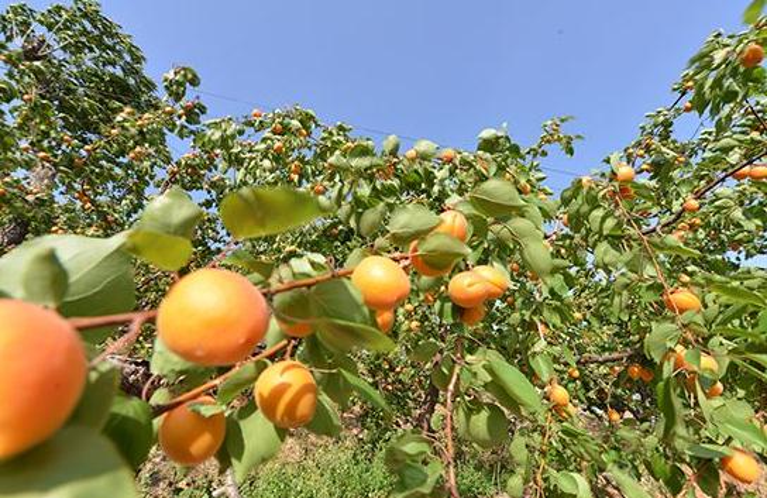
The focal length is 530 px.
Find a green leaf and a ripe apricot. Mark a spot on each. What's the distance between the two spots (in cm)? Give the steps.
Green leaf: at (267, 210), depth: about 25.6 cm
Ripe apricot: at (213, 318), depth: about 21.5 cm
Offset in the image plane: about 4.8 cm
Depth offset = 25.6 - 21.5 = 4.1 cm
Straight-line distance = sqrt(offset in the image plane^2 + depth offset^2) = sqrt(4.8^2 + 4.1^2) = 6.3 cm
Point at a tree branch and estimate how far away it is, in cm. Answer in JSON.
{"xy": [217, 380], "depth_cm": 29.8}
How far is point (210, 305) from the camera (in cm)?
21.5
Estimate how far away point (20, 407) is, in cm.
15.7
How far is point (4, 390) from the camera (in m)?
0.155
